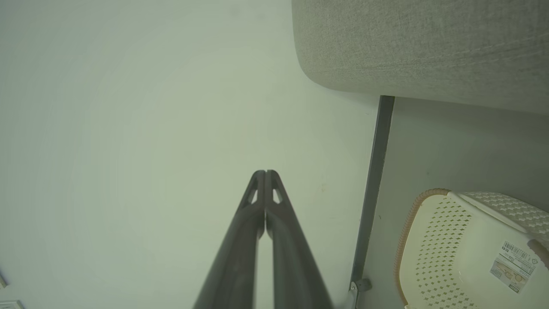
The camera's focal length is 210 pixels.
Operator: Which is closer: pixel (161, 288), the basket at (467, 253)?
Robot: The basket at (467, 253)
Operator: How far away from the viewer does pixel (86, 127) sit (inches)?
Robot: Roughly 19.3 inches
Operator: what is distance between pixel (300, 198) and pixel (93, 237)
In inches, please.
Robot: Roughly 25.7 inches
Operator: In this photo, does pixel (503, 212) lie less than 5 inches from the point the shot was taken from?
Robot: No
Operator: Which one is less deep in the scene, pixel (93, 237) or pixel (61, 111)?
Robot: Pixel (61, 111)
